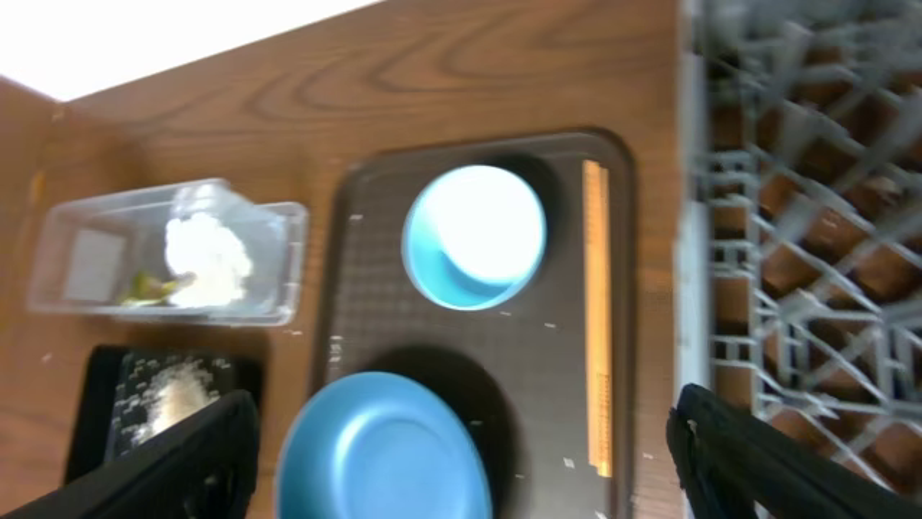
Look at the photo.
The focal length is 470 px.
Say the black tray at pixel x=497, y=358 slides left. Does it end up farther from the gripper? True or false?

False

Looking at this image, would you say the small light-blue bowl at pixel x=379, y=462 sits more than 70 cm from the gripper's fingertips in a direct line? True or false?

False

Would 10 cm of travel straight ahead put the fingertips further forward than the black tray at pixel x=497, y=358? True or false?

False

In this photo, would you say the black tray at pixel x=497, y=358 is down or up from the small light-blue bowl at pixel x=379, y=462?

up

